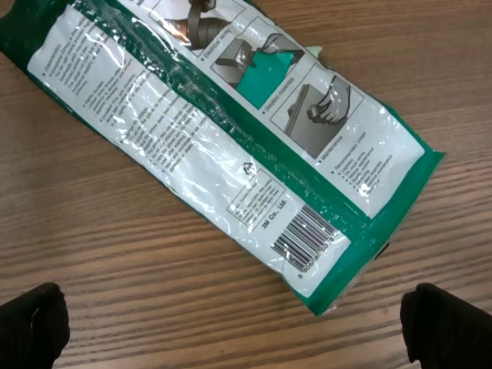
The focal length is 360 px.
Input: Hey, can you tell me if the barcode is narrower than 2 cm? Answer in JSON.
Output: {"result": false}
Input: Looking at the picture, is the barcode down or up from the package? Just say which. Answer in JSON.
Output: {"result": "down"}
